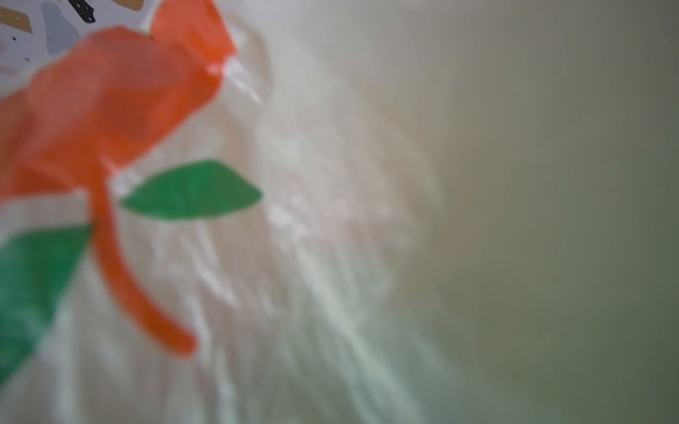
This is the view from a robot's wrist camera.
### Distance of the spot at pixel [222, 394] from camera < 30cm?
yes

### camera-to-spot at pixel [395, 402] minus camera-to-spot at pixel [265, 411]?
Along the optical axis, the spot at pixel [395, 402] is offset behind the spot at pixel [265, 411] by 2.8cm.

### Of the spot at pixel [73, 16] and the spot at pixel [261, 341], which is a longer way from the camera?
Measured from the camera, the farther of the spot at pixel [73, 16] and the spot at pixel [261, 341] is the spot at pixel [73, 16].

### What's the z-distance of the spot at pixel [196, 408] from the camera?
The estimated depth of the spot at pixel [196, 408] from the camera is 12.8cm.

